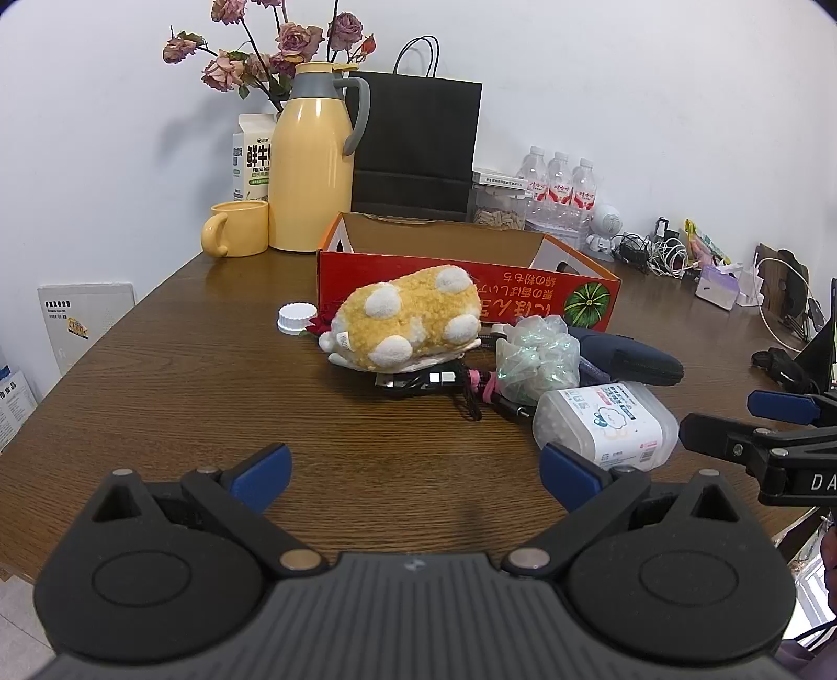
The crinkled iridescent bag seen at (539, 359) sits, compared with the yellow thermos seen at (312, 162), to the right in the photo.
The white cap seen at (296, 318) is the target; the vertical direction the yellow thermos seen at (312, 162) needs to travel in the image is down.
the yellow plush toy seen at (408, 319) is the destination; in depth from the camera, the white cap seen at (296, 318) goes closer
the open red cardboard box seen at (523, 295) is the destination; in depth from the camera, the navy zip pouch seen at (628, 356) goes farther
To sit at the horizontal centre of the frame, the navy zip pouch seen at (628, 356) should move left.
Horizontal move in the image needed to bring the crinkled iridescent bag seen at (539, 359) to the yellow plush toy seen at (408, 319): left.
